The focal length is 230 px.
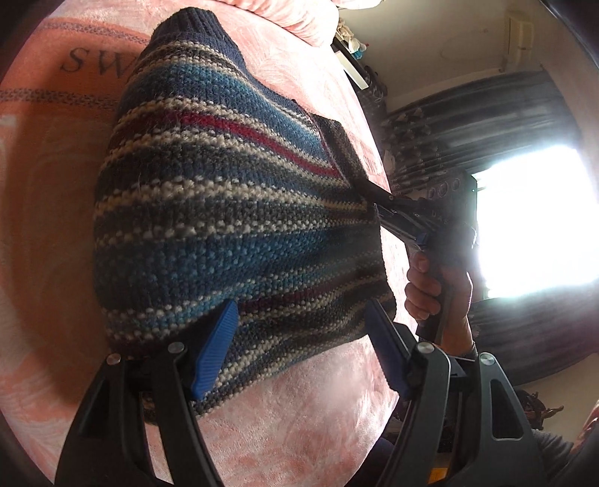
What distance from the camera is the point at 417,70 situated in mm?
1667

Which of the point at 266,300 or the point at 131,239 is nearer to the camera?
the point at 131,239

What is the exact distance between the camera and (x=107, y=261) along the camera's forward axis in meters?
0.065

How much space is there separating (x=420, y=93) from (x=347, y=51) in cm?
140.4

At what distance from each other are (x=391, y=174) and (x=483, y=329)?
1.842m

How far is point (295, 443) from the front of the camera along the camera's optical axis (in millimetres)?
163

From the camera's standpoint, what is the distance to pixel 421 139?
2.013 meters

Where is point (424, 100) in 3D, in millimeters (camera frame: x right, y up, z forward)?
(1379, 1626, 1895)

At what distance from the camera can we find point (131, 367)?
63 millimetres

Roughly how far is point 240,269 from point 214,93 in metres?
0.089

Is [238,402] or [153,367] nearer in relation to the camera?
[153,367]

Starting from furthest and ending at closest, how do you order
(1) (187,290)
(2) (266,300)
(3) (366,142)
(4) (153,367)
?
(3) (366,142) → (2) (266,300) → (1) (187,290) → (4) (153,367)

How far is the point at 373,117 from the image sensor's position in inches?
84.15

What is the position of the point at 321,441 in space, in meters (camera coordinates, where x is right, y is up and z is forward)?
(0.023, -0.219, 0.190)

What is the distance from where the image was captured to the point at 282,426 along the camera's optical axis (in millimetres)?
159

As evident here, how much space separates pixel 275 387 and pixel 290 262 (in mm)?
113

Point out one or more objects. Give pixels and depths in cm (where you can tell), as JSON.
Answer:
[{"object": "bright window", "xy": [535, 225]}, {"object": "striped knit sweater", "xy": [225, 210], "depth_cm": 9.6}, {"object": "pink bed blanket", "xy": [56, 262]}]

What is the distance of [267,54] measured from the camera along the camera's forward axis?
0.955 feet
